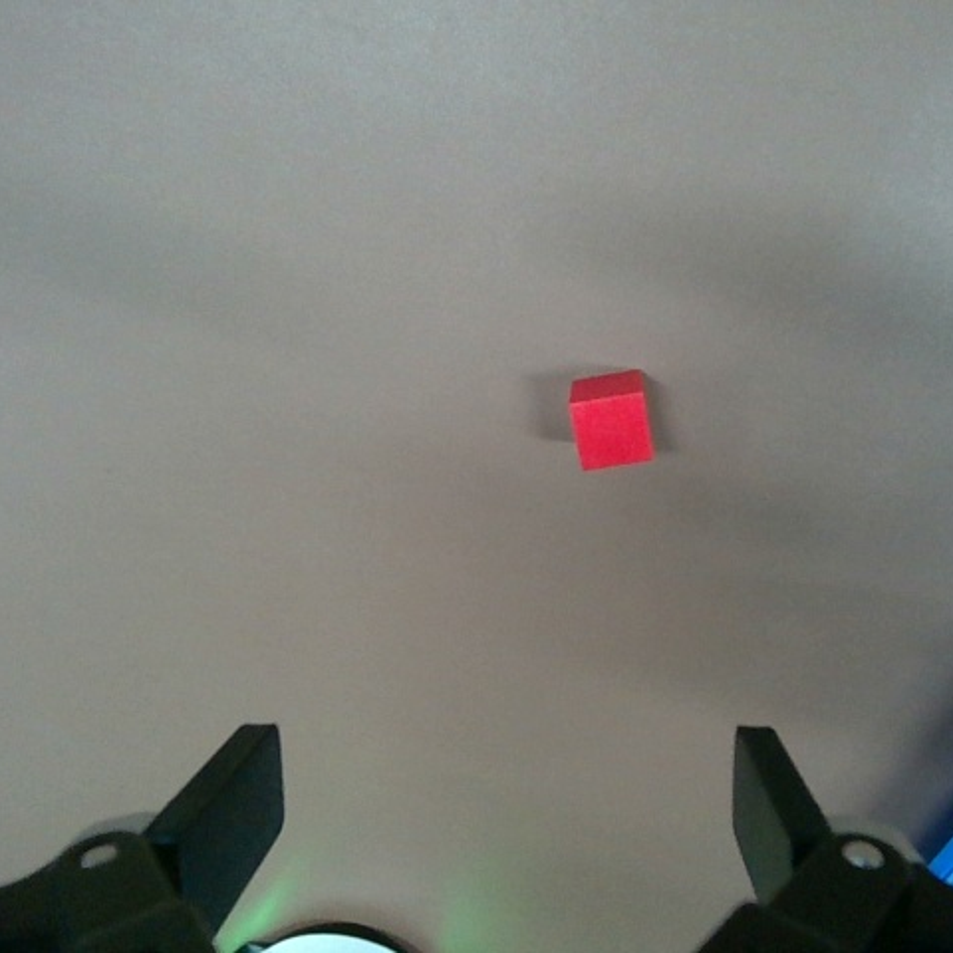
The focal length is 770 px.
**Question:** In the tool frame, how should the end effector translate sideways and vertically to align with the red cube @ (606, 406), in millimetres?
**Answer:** right by 32; up by 81

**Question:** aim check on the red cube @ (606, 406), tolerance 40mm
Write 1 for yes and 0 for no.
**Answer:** 0

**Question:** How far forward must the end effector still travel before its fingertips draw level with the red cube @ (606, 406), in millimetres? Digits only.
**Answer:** 190

